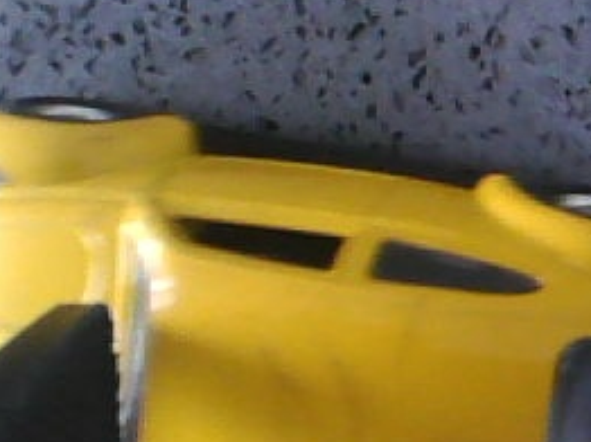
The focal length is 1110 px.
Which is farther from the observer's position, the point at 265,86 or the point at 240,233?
the point at 265,86

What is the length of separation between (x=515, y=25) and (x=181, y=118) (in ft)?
0.15

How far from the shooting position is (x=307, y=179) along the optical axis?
129 millimetres

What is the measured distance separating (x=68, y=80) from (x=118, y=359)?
2.07 inches

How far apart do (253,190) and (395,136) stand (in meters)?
0.03

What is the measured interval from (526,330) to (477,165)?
1.52 inches

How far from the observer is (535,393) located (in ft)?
0.37

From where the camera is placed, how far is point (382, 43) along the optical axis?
0.15 meters

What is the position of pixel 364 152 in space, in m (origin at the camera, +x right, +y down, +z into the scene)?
(0.009, -0.009, 0.150)

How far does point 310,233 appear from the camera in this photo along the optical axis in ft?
0.40

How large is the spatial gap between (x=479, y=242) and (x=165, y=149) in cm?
4.1

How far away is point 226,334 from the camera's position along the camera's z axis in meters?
0.12

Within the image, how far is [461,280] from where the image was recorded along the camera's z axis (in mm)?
118

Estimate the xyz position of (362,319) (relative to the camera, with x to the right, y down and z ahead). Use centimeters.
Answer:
(0.7, 1.0, 11.4)

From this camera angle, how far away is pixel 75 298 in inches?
4.93

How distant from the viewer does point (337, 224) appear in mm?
121

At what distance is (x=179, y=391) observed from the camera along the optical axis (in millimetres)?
116

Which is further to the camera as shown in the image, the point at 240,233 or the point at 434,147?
the point at 434,147

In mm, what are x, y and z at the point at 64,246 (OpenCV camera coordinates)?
(-25, 3, 126)

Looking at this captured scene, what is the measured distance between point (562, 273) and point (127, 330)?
0.05 meters

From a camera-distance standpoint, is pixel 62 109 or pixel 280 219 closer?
pixel 280 219
